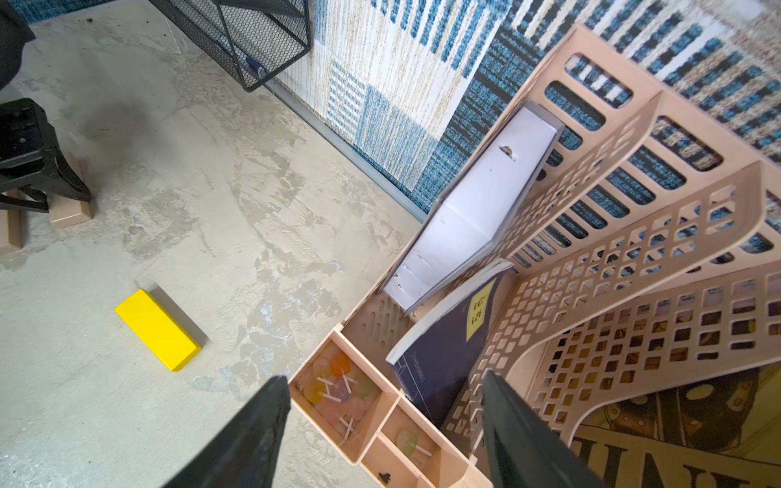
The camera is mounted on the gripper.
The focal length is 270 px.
Lateral shift needed to align the end effector with the yellow bar @ 172,344?
A. 230 millimeters right
B. 230 millimeters left

B

Estimate the camera's range to the yellow bar @ 172,344.
A. 844 millimeters
B. 291 millimeters
C. 1438 millimeters
D. 495 millimeters

B

